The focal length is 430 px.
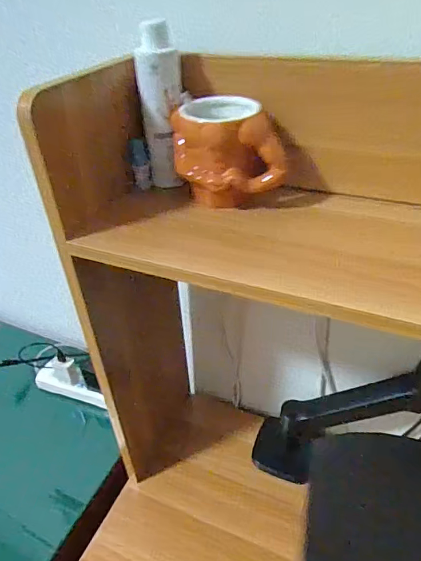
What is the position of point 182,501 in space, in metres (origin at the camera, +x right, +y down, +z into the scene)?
(-0.045, 0.356, 0.693)

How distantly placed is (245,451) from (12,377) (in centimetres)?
55.1

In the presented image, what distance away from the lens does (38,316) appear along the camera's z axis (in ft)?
5.257

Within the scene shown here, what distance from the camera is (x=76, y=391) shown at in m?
0.845

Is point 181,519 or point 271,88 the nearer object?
point 271,88

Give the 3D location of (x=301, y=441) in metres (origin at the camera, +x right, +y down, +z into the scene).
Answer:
(0.145, 0.258, 0.687)

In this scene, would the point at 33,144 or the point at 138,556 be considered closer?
the point at 33,144

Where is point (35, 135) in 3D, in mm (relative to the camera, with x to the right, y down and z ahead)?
(-149, -124, 366)

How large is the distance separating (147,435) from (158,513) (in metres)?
0.122

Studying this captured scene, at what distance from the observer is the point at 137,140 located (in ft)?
1.564

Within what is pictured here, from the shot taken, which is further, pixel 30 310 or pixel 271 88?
pixel 30 310

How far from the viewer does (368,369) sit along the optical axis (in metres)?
0.684

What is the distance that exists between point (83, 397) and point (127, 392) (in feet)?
0.837

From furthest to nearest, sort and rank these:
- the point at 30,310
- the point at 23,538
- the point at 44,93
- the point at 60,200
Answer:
the point at 30,310 > the point at 23,538 > the point at 60,200 > the point at 44,93

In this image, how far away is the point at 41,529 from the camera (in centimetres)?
97.0

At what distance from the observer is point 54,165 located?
39.4 cm

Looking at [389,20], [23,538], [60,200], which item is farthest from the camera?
[23,538]

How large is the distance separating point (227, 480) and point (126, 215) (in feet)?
1.599

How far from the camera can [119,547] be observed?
2.103 ft

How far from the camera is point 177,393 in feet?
2.590

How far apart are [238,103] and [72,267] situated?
242 mm

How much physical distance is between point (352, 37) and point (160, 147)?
578 mm

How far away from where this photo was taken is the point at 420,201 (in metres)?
0.429
